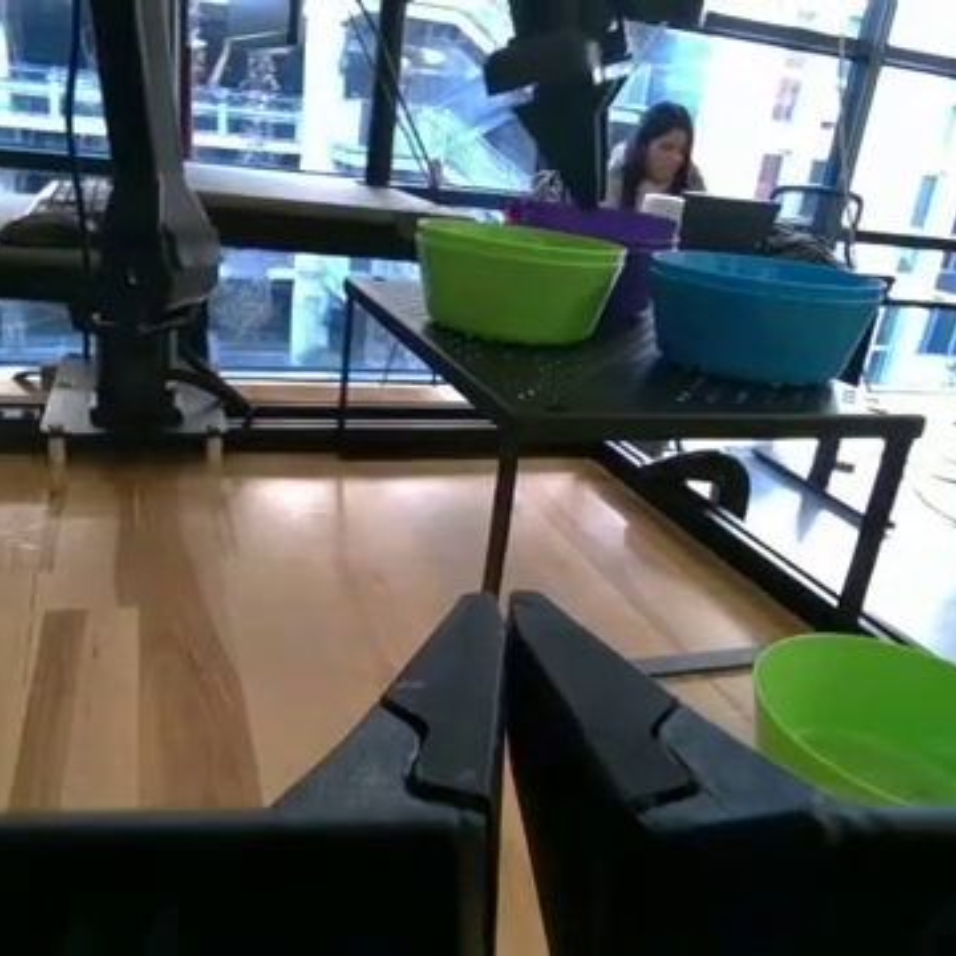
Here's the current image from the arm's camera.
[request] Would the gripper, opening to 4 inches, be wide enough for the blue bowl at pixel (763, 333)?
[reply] Yes
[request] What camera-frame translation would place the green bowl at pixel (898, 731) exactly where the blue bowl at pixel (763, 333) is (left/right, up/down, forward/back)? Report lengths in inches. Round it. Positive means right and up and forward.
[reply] (-2, 7, 2)
